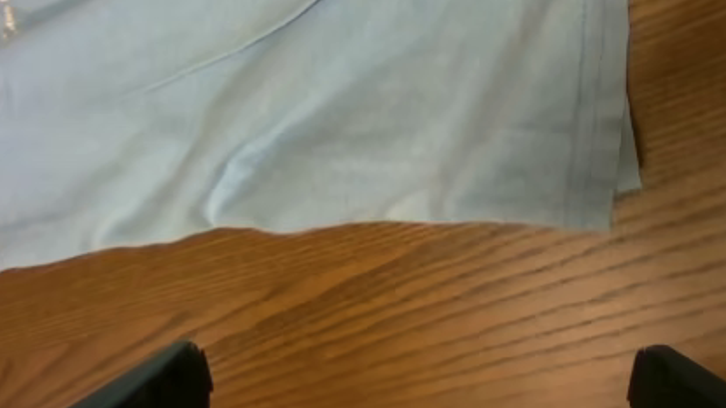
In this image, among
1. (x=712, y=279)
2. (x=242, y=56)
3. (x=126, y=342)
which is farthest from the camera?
(x=126, y=342)

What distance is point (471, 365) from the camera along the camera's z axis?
26.8 cm

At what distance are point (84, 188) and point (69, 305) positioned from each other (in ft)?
0.312

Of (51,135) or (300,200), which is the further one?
(51,135)

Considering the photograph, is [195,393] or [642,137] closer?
[195,393]

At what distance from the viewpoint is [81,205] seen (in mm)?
321

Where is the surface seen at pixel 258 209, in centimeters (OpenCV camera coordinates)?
(-4.8, 0.2, 27.3)

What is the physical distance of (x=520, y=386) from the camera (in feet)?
0.861

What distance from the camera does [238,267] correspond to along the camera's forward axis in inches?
11.73

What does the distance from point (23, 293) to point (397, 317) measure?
255 mm

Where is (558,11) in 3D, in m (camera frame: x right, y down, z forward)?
(0.066, -0.065, 0.182)

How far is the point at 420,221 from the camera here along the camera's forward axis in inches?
9.55

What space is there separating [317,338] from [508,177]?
13.9 cm

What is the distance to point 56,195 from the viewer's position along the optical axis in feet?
1.069

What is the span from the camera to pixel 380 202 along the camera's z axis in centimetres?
24.5

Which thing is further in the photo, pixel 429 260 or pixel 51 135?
pixel 51 135

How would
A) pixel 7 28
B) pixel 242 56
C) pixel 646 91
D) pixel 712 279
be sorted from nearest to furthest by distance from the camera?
pixel 646 91
pixel 712 279
pixel 242 56
pixel 7 28

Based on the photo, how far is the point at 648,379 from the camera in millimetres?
87

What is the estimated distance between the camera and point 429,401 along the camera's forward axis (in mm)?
289

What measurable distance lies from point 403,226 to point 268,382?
0.140m

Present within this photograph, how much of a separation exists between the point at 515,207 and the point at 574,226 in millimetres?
24

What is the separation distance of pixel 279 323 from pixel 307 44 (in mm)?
149

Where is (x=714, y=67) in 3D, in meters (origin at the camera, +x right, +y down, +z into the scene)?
(0.115, -0.044, 0.172)
